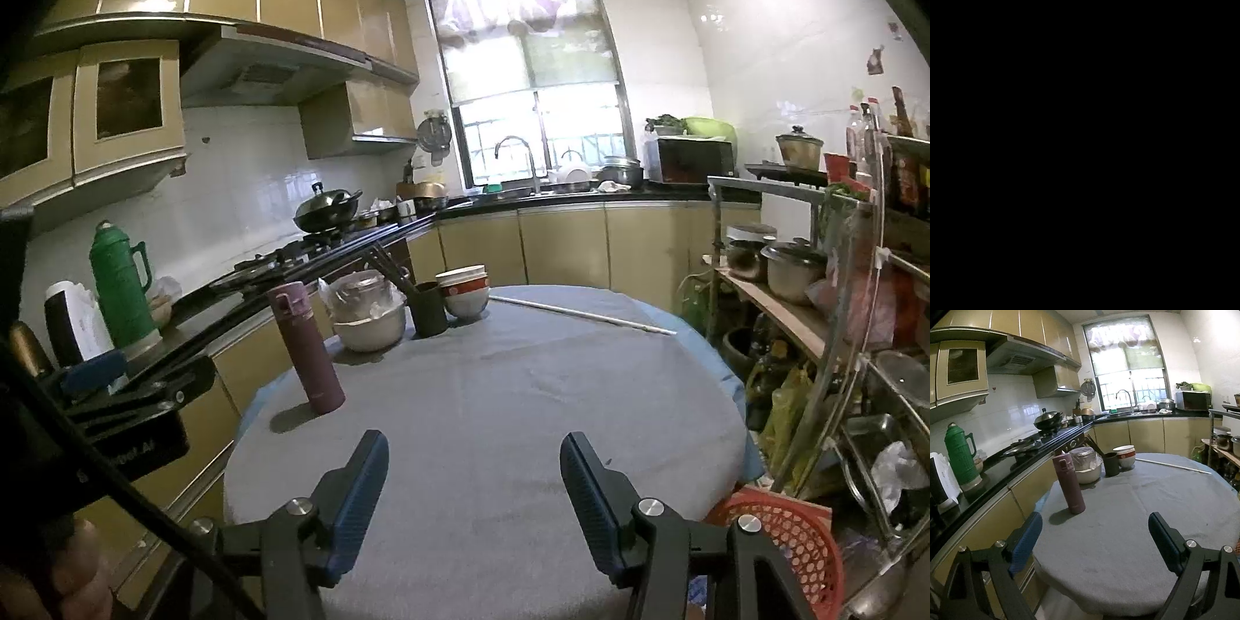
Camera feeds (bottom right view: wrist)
Prompt: camera-to-white pot @ (x=1087, y=472) minus camera-to-round table @ (x=1142, y=525)? (Unit: centimetres) Digits only.
Response: 25.7

Prompt: Which of the two, the thin rod @ (x=1173, y=466) or the spot at pixel (x=1215, y=475), is further from the camera?
Response: thin rod @ (x=1173, y=466)

Prompt: depth from camera for the maroon flask @ (x=1070, y=486)
(Unit: centimetres) Digits only.
Response: 46.6

Prompt: Work out how far the counter @ (x=999, y=472) is from the camera's viewpoint. (Unit: centimetres) Digits only.
Response: 66.0

Prompt: Is the spot at pixel (x=1125, y=519) nearer the camera than the spot at pixel (x=1076, y=423) is?
Response: yes

Prompt: What's the distance to the spot at pixel (x=1074, y=562) from the camera position? (Unit: centimetres) Digits only.
Response: 31.9

